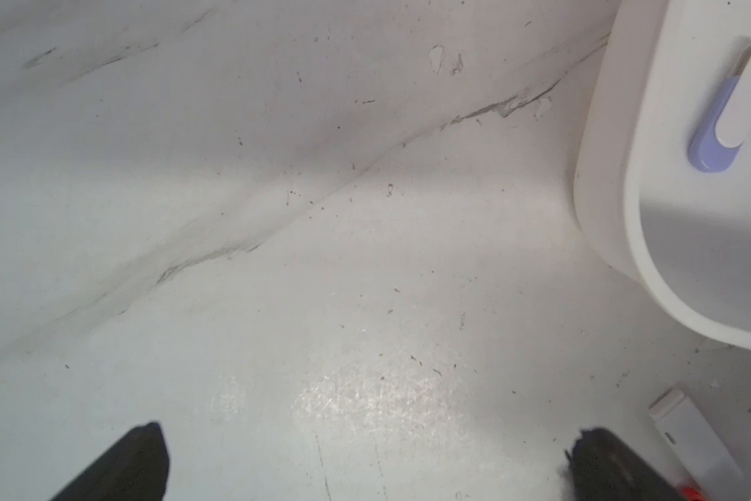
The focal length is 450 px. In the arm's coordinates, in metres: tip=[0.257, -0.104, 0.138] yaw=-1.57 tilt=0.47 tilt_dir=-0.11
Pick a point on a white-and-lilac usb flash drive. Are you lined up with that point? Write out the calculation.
White-and-lilac usb flash drive: pixel (743, 94)
Going straight down, the gripper lands at: (365, 308)
Gap right in the image: about 0.176 m
Gap up in the image: about 0.093 m
Image right, in the arm's axes = (cos(yaw), sin(yaw)) = (cos(-1.57), sin(-1.57)) = (0.001, -1.000)
Image up, in the arm's axes = (-sin(yaw), cos(yaw)) = (1.000, 0.001)
Move = gap right * image right + gap up * image up = 0.176 * (0.001, -1.000) + 0.093 * (1.000, 0.001) = (0.093, -0.176) m
New position = tip + move = (0.257, -0.104) + (0.093, -0.176) = (0.350, -0.280) m
Length of the move = sqrt(0.093^2 + (-0.176)^2) = 0.199 m
Lined up (within 0.02 m)? 0.199 >= 0.02, so no
